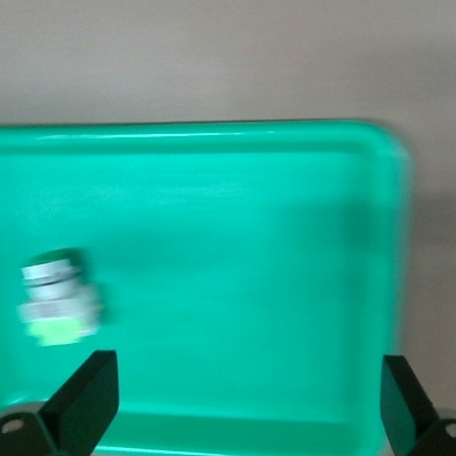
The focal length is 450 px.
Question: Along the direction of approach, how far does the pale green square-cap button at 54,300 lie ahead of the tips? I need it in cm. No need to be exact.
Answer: 14 centimeters

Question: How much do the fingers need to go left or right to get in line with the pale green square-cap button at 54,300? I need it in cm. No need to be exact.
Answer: 14 centimeters left

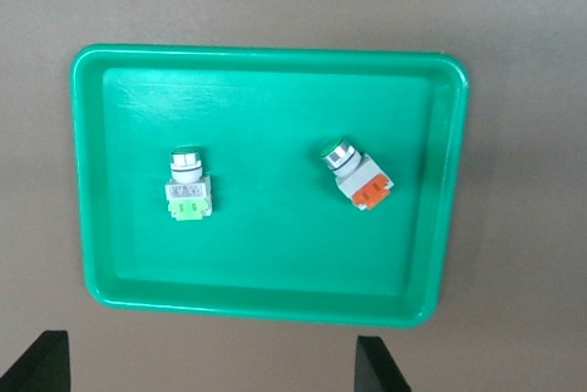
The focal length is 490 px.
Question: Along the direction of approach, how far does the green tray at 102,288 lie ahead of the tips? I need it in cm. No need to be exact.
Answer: 31 centimeters

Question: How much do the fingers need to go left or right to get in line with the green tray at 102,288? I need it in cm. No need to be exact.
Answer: 13 centimeters left

